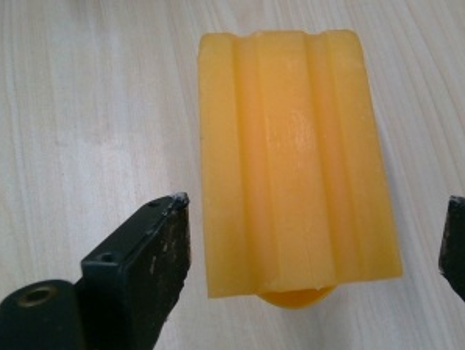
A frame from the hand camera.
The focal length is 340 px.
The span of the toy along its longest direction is 5in.
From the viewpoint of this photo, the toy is 5in away.
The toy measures 3in across.
